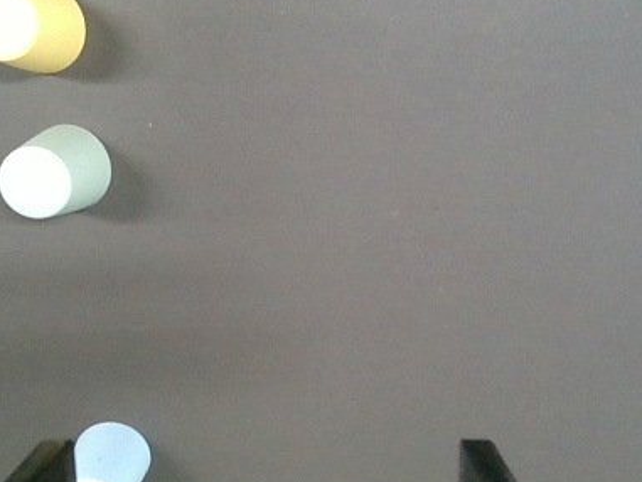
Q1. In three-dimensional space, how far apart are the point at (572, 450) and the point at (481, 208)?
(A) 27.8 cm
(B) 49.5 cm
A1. (A)

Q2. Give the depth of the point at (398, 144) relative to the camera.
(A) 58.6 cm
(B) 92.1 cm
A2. (A)

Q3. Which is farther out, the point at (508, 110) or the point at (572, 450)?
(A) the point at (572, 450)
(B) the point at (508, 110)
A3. (A)

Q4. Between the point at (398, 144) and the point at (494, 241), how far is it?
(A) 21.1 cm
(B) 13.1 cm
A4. (B)

